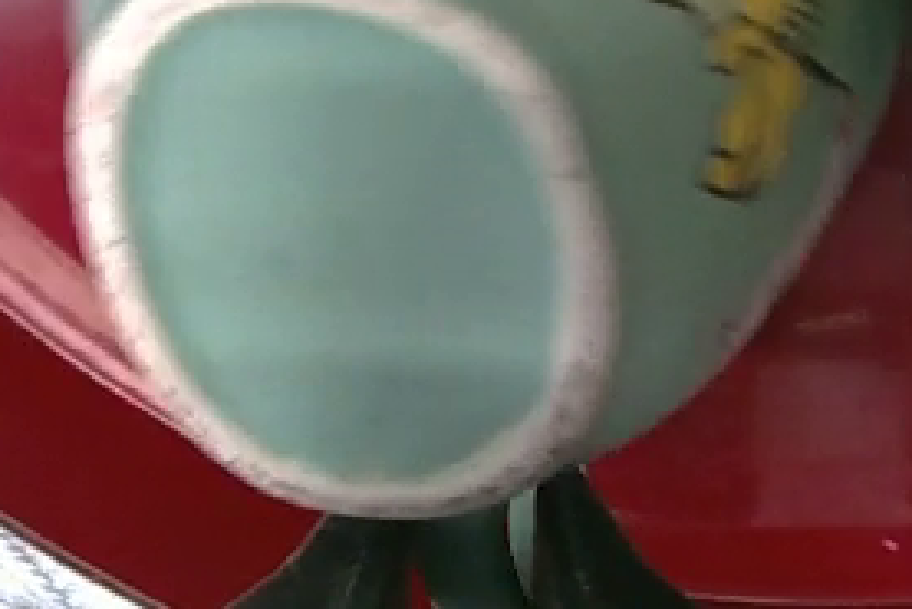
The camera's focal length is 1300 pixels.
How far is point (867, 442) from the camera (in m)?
0.170
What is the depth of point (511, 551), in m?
0.134
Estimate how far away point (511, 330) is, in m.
0.095
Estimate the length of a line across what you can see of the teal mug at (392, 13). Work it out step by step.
True span ~ 6.9 cm
Endpoints: (78, 0), (900, 36)
Span in pixels = sqrt((900 - 78)**2 + (36 - 0)**2) = 823 px
